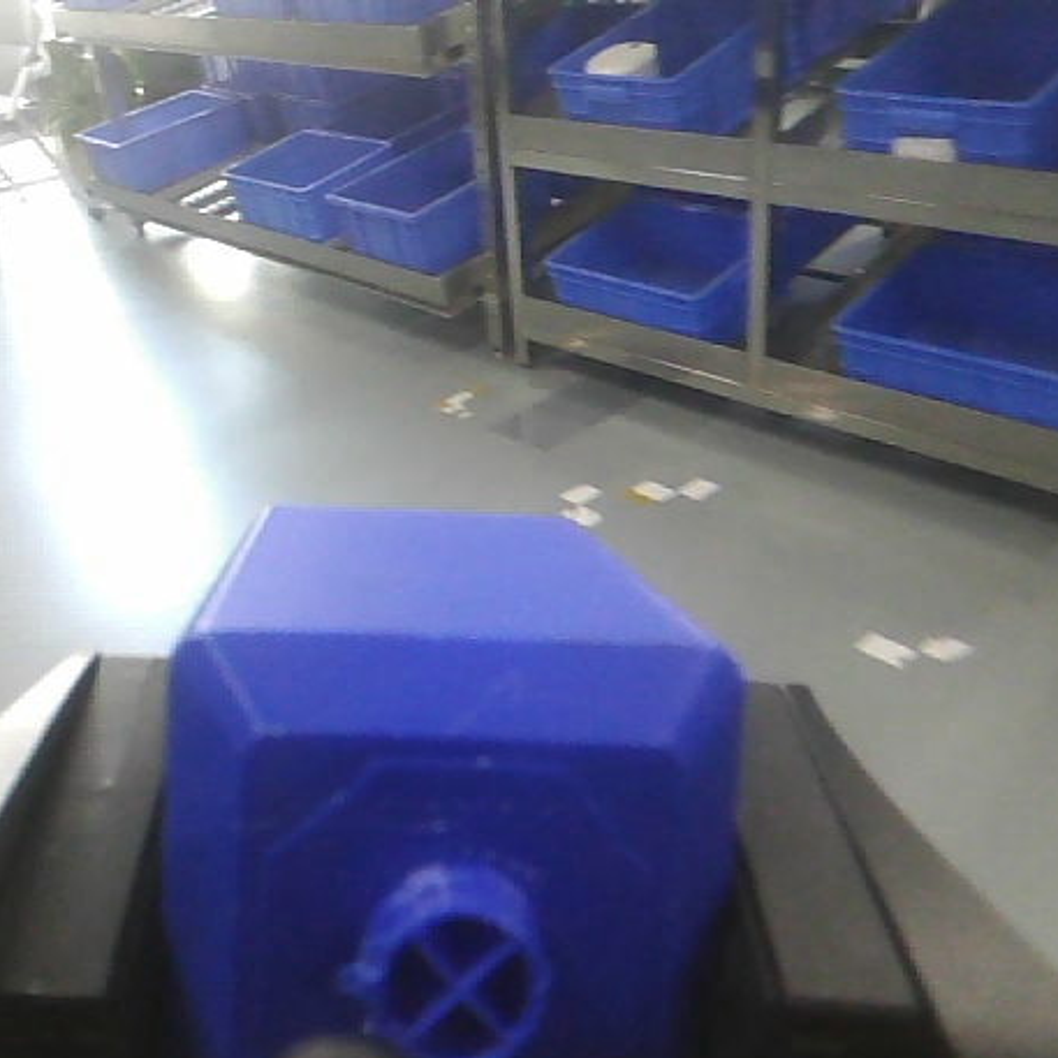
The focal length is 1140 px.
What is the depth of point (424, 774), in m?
0.076
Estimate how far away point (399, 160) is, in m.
2.838
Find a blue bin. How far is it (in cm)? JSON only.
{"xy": [452, 769], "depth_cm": 7.6}
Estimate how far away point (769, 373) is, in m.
2.113
